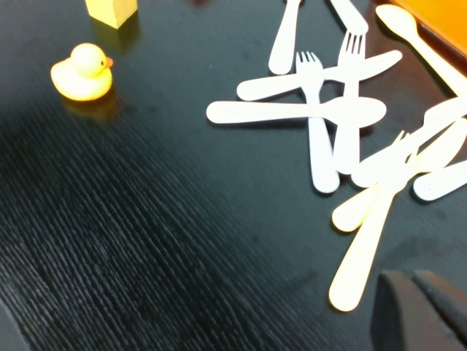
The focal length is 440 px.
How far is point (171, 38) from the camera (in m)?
0.44
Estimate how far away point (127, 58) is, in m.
0.42
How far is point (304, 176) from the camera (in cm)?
37.1
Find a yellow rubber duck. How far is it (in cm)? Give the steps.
Pixel: (82, 77)
Opposite edges: (62, 94), (106, 57)
Size in the image = √((106 - 62)² + (94 - 57)²) = 57 px
Physical size ≈ 5.0 cm
Distance = focal length · physical size / size in the image = 440 · 5.0 / 57 = 38.6 cm
